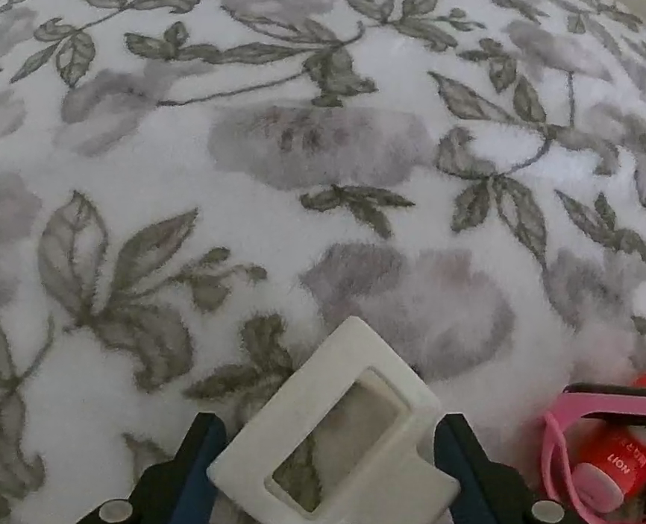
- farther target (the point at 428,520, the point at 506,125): The point at 506,125.
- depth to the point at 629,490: 10.3 centimetres.
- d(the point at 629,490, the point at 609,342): 5.8 centimetres.
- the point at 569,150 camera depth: 16.9 centimetres.
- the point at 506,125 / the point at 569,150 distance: 3.2 centimetres.
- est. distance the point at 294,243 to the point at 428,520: 9.1 centimetres.
